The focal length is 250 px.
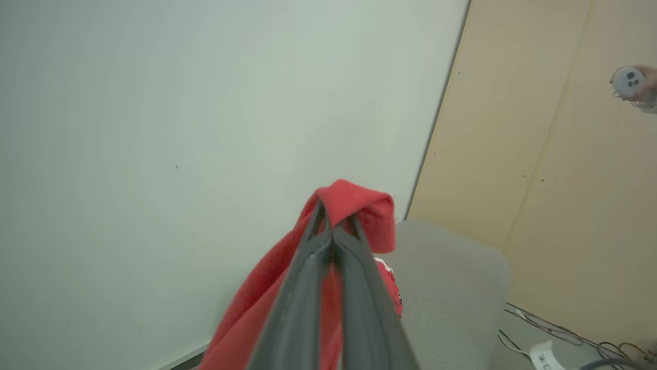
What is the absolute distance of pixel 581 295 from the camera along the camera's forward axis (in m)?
1.112
